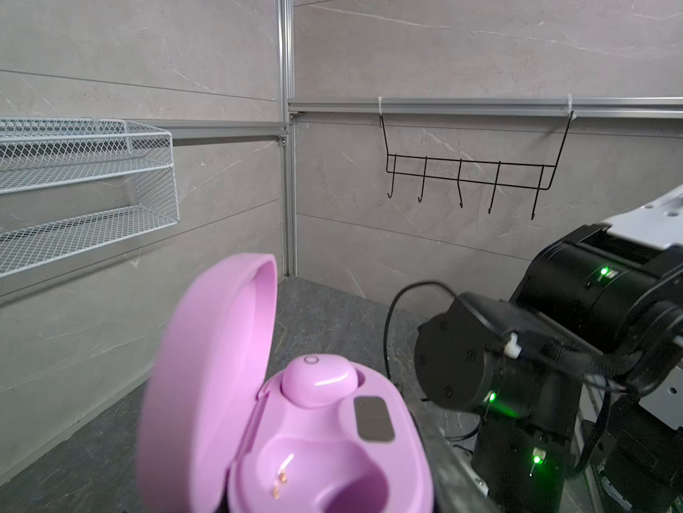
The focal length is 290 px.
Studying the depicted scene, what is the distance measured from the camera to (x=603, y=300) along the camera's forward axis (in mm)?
190

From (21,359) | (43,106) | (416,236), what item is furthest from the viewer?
(416,236)

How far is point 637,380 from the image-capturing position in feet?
0.588

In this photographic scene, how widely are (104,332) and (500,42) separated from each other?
893mm

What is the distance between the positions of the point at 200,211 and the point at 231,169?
123 millimetres

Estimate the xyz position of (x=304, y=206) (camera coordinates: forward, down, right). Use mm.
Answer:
(879, -148, -115)

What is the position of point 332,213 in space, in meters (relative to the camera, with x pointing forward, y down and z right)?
(0.845, -0.123, -0.028)

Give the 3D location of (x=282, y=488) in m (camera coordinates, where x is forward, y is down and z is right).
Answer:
(0.059, 0.043, -0.012)

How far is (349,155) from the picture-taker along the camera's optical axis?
30.00 inches

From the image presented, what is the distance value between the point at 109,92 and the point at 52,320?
1.098ft

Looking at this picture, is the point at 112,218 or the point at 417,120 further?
the point at 417,120

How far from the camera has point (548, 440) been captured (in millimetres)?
197

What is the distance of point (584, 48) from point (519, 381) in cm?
63.3

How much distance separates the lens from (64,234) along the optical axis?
1.216ft

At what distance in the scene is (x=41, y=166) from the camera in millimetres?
337

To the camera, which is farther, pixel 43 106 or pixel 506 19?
pixel 506 19

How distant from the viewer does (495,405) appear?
0.567ft

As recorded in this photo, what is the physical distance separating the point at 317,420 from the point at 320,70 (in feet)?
2.668

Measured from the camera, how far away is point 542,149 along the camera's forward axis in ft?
1.905

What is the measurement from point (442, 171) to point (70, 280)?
734 millimetres

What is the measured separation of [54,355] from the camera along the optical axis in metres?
0.432

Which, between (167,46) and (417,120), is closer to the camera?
(167,46)

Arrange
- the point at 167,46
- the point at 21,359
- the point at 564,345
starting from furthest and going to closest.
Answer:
the point at 167,46 → the point at 21,359 → the point at 564,345
